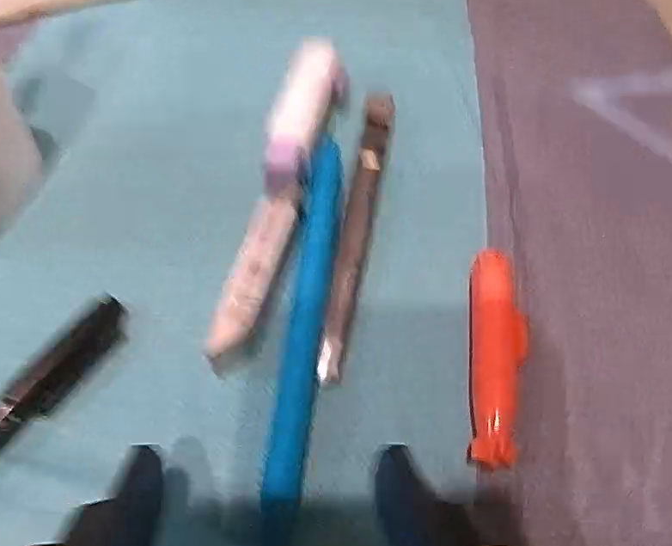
Could you estimate how much farther the spot at x=586, y=236 is from the camera than the white eraser pen seen at x=251, y=285? A rough figure will do. Spell it out. -> Four centimetres.
how far behind the orange pen seen at x=496, y=353, depth-wise, is the grey utility knife seen at x=358, y=242? A rough figure will do. Spell it out. -> Three centimetres.
How much distance separates the camera from the spot at x=279, y=147? A rough figure will do. Spell it out. -> Seventeen centimetres.
From this vantage point, how far off is the spot at x=272, y=265? A rough figure will do. Spell it out. -> Sixteen centimetres.
Tell me if the blue pen seen at x=307, y=319 is nearer to the camera than 7 centimetres. Yes or no? -> No.
Roughly how far is the orange pen seen at x=496, y=353 from the white eraser pen seen at x=251, y=285 in the actual scene? A rough figure will do. Spell it out. -> Seven centimetres.
